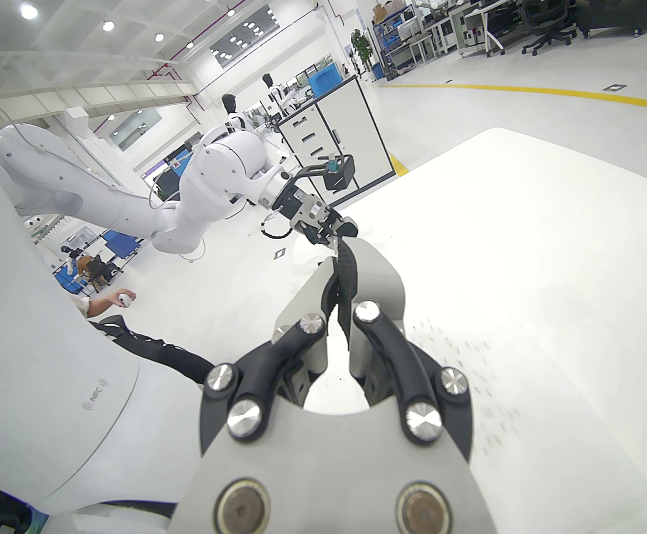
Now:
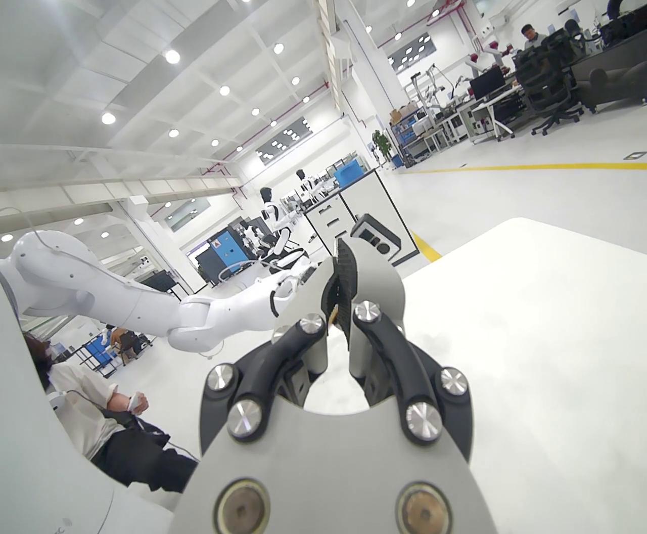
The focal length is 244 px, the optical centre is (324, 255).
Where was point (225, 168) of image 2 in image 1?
[175, 70]
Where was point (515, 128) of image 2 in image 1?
[506, 44]
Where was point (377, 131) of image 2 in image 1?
[357, 31]
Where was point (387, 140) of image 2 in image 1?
[368, 44]
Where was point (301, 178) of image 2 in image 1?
[268, 85]
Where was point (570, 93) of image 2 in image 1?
[567, 12]
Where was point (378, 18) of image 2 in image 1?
out of view
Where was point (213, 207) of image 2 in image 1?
[164, 120]
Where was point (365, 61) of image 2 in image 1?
out of view
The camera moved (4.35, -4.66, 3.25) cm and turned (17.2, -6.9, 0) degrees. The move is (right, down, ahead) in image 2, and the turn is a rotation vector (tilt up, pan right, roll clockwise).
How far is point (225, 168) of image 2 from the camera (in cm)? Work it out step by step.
Same point in image 1: (175, 70)
Lens distortion: too large to triangulate
Depth by eye: about 688.5 cm
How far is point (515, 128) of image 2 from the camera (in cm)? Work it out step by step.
Same point in image 1: (506, 44)
Lens distortion: too large to triangulate
Depth by eye: about 406.4 cm
